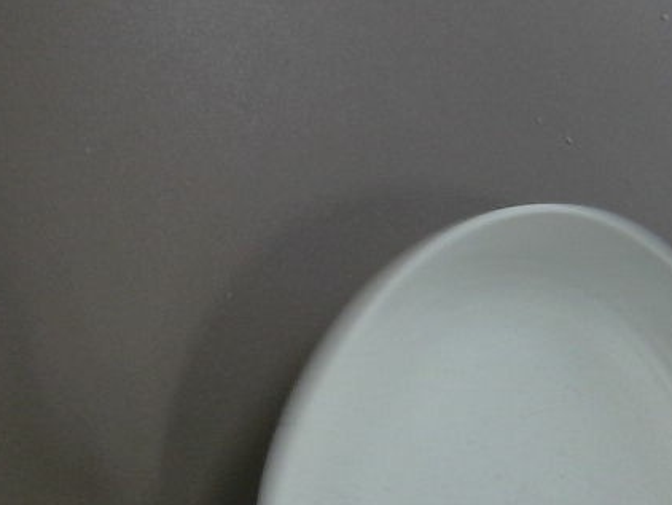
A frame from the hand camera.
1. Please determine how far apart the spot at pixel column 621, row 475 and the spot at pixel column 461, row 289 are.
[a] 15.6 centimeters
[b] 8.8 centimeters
b
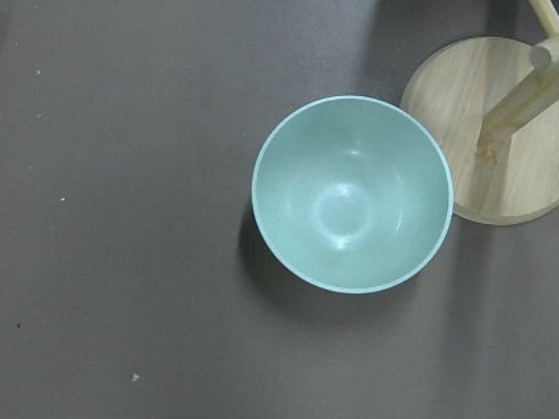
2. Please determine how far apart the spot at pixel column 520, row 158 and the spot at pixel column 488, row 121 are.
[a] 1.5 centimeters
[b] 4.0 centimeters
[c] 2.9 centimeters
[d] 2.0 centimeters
b
